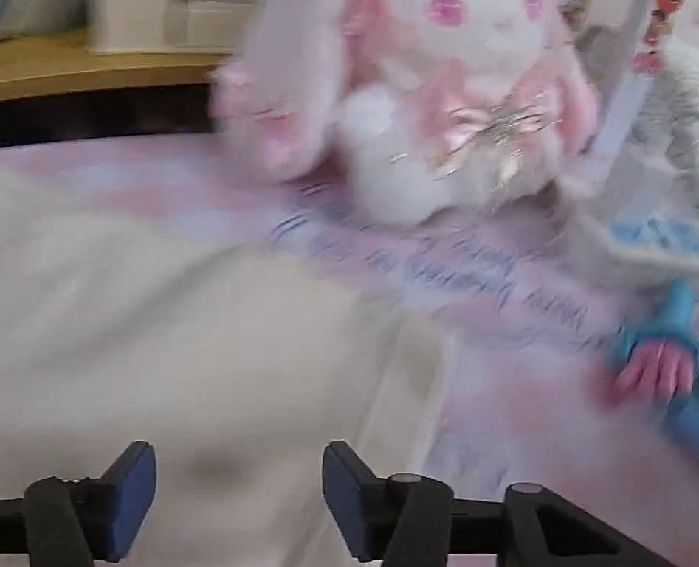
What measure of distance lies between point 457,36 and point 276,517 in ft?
0.737

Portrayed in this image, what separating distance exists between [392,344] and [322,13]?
158 millimetres

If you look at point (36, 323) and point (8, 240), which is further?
point (8, 240)

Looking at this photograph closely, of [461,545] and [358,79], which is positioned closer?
[461,545]

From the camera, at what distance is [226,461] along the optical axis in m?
0.185

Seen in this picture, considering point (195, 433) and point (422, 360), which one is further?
point (422, 360)

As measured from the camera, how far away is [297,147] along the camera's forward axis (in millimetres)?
269

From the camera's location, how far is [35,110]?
0.988 feet

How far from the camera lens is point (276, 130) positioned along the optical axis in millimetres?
269

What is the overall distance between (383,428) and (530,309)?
113 millimetres

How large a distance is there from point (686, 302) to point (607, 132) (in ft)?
0.566

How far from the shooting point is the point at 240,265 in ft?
0.828

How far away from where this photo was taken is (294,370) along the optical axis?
21.9cm

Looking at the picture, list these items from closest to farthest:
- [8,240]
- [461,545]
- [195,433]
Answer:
[461,545] → [195,433] → [8,240]

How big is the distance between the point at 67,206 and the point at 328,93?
0.144 meters

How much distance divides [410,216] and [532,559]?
22.5cm

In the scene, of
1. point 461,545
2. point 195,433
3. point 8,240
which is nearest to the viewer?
point 461,545

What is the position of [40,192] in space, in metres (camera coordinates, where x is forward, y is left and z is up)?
(0.261, 0.164, 0.052)

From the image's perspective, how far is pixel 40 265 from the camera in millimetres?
226

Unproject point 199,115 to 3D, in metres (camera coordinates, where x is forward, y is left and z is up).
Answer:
(0.340, 0.094, 0.111)

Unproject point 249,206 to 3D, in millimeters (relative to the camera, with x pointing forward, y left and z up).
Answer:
(283, 51, 40)

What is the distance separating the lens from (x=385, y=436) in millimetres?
207

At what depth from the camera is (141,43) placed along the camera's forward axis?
309 mm
